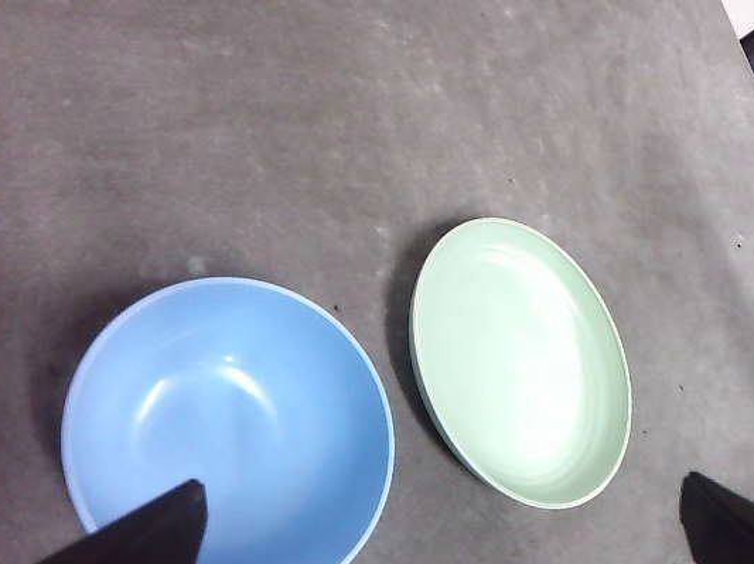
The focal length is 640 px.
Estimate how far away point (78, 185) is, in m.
0.30
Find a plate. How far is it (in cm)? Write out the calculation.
Position in the image: (521, 361)
Endpoints: (476, 220), (563, 508)
Size in pixels = √((563 - 476)² + (508 - 220)²) = 301 px
True size ≈ 19.8 cm
Depth = focal length · true size / size in pixels = 640 · 19.8 / 301 = 42.1 cm
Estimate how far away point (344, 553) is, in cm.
27.8
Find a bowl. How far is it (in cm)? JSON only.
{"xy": [227, 443], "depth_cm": 30.4}
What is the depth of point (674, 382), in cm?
57.8
